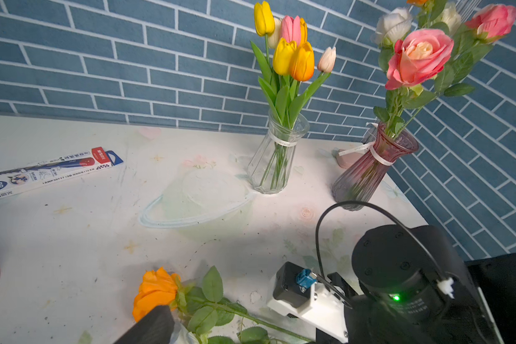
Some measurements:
[request] At which pixel can you see an orange rose, and how far away, in metres?
[reply] (155,290), 0.280 m
